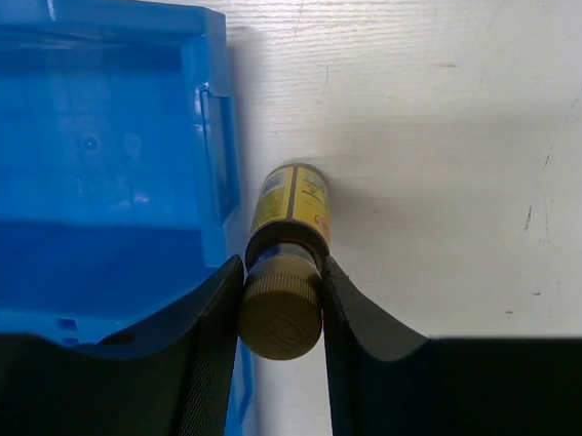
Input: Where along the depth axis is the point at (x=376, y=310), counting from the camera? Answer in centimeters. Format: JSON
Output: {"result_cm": 9.4}
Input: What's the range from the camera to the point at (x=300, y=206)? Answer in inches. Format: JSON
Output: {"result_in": 7.3}
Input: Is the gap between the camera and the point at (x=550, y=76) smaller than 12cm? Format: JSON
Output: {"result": false}
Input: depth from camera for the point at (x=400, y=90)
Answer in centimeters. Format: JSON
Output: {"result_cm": 23.8}
